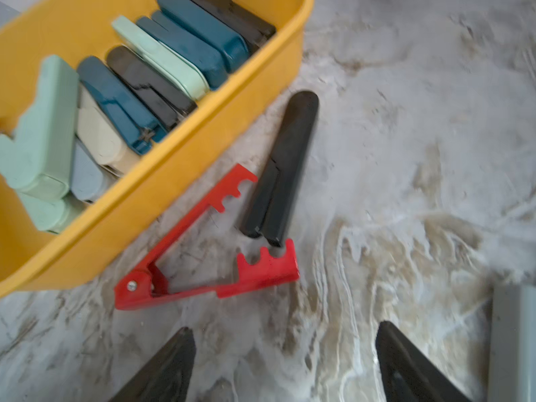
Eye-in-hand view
(1) Estimate the distance from the fingertips to the storage box near column 15, row 257. Measure in centimeters. Digits only.
Solution: 24
